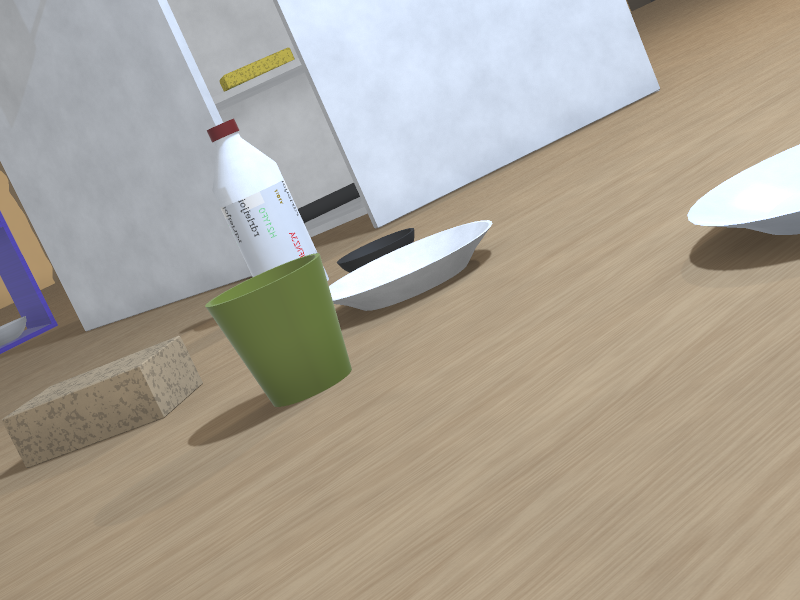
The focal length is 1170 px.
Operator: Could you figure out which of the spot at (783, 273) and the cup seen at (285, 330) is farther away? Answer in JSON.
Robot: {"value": "cup seen at (285, 330)"}
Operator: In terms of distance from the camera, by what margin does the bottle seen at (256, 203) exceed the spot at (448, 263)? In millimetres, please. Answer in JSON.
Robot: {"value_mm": 261}
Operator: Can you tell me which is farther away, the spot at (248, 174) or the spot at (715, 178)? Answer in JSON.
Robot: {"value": "spot at (248, 174)"}
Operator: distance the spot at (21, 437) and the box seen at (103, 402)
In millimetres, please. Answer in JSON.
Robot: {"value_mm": 79}
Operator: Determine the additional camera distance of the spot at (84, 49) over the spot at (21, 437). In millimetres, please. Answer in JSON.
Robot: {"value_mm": 631}
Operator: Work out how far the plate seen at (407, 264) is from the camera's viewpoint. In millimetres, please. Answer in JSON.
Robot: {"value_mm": 992}
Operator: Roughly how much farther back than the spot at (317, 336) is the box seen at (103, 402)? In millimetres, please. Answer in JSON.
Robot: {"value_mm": 151}
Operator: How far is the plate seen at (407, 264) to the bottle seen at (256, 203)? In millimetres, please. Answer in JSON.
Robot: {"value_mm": 219}
